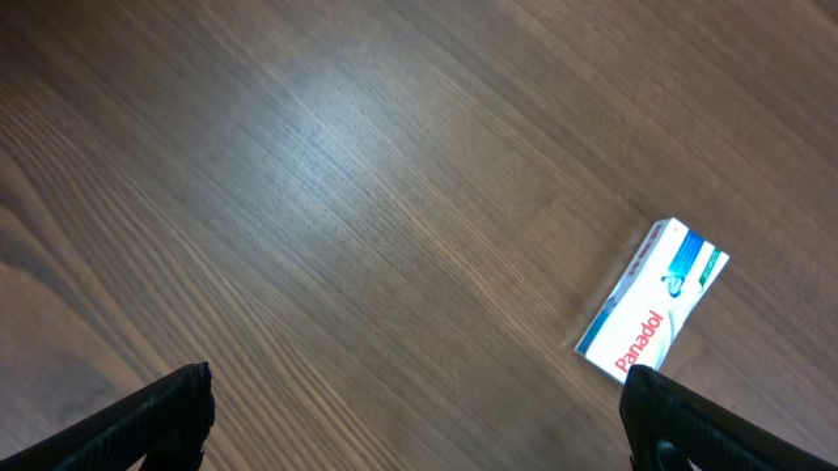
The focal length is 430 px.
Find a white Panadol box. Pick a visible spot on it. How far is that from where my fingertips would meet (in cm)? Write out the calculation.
Where the fingertips would meet: at (414, 386), depth ~ 9.5 cm
White Panadol box: at (676, 266), depth ~ 30.0 cm
Ahead = object depth - fingertip depth = 30.0 - 9.5 = 20.5 cm
Right of the fingertips ~ 18.4 cm
Down from the fingertips ~ -1.2 cm
Total distance = sqrt(ahead**2 + right**2 + down**2) = sqrt(20.5**2 + 18.4**2 + (-1.2)**2) = 27.6 cm
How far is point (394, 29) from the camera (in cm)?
33.8
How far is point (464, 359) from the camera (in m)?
0.31
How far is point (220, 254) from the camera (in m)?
0.31
